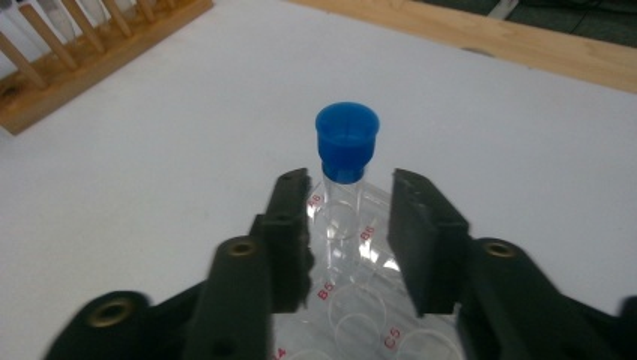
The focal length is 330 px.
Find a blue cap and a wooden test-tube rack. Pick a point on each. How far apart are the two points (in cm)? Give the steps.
Blue cap: at (347, 125), depth ≈ 7.6 cm
Wooden test-tube rack: at (50, 80), depth ≈ 29.3 cm
Gap across the image ≈ 26.1 cm
Depth gap = 29.3 - 7.6 = 21.7 cm
Straight-line distance = √(gap across the image² + depth gap²) = √(26.1² + 21.7²) = 33.9 cm
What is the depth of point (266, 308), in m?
0.06
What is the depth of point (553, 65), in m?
0.29
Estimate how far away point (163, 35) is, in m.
0.34
